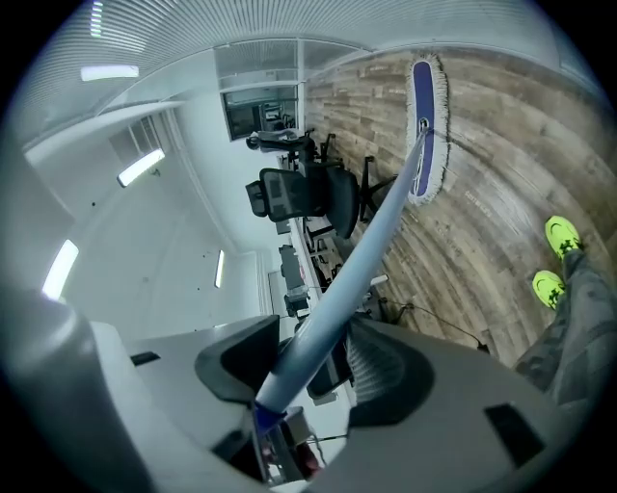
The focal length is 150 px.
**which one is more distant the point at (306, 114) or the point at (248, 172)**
the point at (248, 172)

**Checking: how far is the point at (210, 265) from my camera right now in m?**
about 4.29 m

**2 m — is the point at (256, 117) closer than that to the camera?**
no

